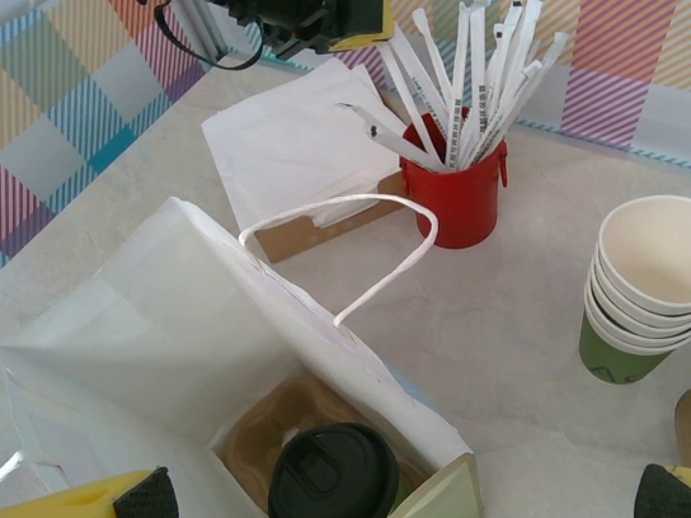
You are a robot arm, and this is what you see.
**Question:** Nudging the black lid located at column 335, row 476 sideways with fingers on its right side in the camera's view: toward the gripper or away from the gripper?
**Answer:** Away from the gripper

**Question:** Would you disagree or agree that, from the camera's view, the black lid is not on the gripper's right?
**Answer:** Agree

